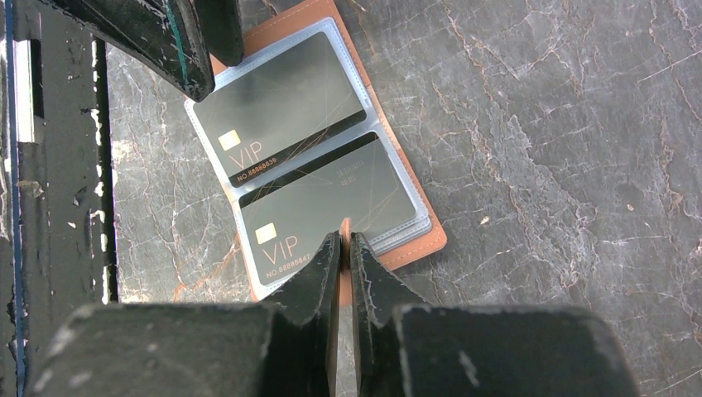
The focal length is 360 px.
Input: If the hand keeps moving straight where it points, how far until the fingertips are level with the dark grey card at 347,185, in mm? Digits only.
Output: 41
